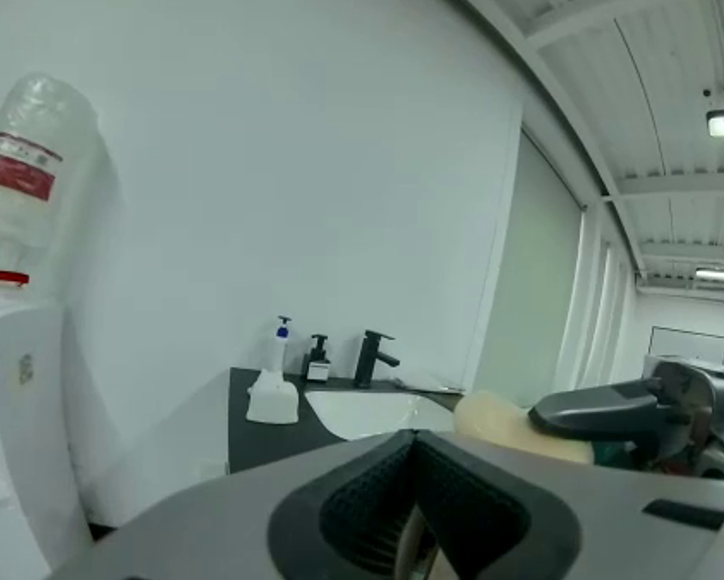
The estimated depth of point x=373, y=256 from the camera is 889 millimeters.
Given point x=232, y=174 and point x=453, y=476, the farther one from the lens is point x=232, y=174.
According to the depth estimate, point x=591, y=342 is 2299 millimeters from the camera.
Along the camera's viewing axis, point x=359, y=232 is 865 millimeters out.
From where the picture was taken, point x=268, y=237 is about 748 millimeters away.
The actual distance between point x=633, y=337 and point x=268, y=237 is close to 4972 millimeters.
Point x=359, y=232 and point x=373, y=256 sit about 94 millimeters from each other.
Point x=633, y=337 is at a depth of 2684 millimeters.
